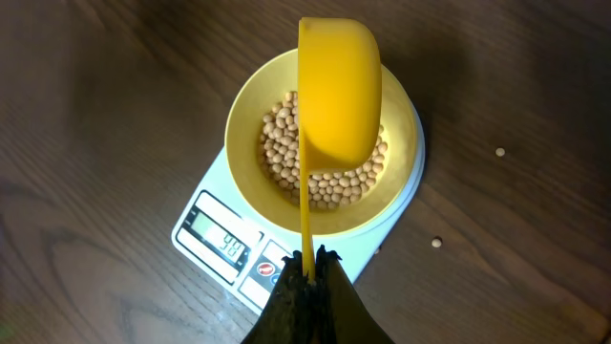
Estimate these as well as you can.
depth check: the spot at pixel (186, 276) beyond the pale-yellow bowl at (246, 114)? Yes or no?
yes

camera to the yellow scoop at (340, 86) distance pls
around 10.6 cm

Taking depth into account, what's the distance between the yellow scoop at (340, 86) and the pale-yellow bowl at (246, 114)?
around 11.8 cm

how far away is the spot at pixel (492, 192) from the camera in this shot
around 24.7 cm

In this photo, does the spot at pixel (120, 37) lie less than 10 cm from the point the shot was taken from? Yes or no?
no

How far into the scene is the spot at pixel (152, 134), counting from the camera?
around 30.5 cm

